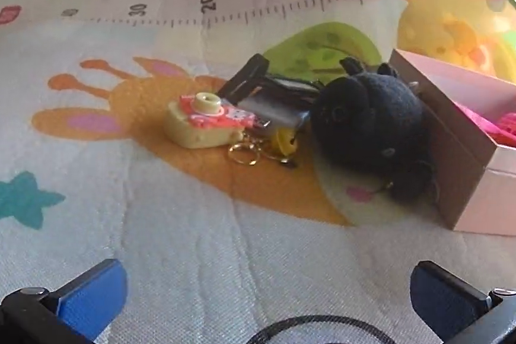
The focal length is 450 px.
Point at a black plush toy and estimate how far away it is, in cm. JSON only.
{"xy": [369, 122], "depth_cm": 29.6}
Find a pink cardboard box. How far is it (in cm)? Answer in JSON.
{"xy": [494, 189], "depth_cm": 26.9}
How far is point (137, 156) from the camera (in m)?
0.270
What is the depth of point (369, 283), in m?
0.223
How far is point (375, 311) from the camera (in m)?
0.206
